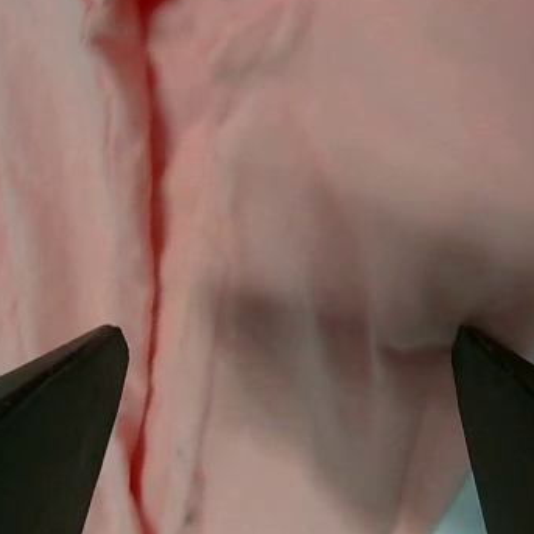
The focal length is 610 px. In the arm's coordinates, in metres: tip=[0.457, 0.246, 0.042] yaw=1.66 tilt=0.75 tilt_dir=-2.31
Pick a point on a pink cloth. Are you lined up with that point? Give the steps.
Pink cloth: pixel (281, 147)
Going straight down, the gripper lands at: (319, 319)
Offset right in the image ~ -0.012 m
Offset up in the image ~ 0.044 m
Image right, in the arm's axes = (cos(yaw), sin(yaw)) = (cos(1.66), sin(1.66)) = (-0.089, 0.996)
Image up, in the arm's axes = (-sin(yaw), cos(yaw)) = (-0.996, -0.089)
Move = offset right * image right + offset up * image up = -0.012 * (-0.089, 0.996) + 0.044 * (-0.996, -0.089) = (-0.043, -0.016) m
Goal = tip + move = (0.457, 0.246) + (-0.043, -0.016) = (0.414, 0.230) m
Length of the move = sqrt((-0.043)**2 + (-0.016)**2) = 0.046 m
Lined up (within 0.02 m)? 0.046 >= 0.02, so no
